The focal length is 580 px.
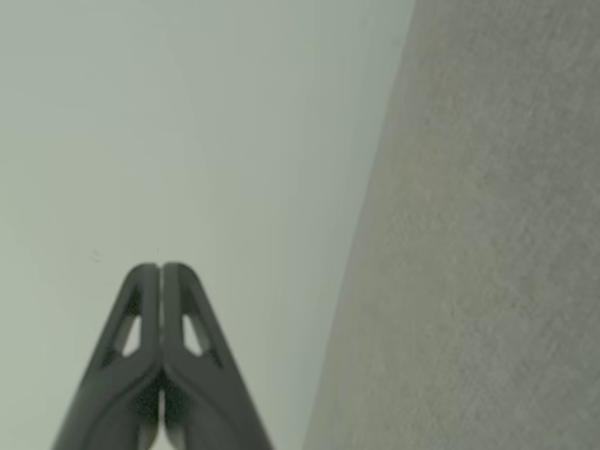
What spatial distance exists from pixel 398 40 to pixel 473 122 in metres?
0.324

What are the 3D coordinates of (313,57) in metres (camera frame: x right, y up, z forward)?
(0.011, 0.162, 0.584)

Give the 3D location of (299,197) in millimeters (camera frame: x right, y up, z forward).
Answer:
(-3, 31, 672)

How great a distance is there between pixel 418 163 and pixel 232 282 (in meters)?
0.422

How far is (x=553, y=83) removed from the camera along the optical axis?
23.6 cm

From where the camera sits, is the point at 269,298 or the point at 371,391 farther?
the point at 269,298

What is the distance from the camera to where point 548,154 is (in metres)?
0.237

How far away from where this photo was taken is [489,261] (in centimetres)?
27.2

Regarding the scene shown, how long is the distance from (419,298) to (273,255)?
388 millimetres

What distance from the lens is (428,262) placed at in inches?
13.02

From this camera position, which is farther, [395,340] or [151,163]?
[151,163]

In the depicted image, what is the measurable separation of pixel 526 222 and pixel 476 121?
60 mm

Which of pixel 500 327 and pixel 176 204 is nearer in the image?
pixel 500 327

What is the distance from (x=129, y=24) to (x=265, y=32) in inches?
5.06

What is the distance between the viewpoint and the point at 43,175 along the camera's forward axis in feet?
1.975

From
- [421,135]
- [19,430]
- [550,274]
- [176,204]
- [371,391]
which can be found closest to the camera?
[550,274]

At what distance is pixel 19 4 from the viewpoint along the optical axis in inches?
19.85

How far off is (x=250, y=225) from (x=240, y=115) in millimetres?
137

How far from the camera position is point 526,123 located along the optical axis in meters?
0.251

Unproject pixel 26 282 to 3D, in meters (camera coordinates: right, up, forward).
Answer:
(-0.343, -0.072, 0.680)

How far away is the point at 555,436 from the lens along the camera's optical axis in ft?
0.750

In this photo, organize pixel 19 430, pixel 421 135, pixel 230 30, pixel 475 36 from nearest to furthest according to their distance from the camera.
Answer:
pixel 475 36
pixel 421 135
pixel 230 30
pixel 19 430

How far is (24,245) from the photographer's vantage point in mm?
649
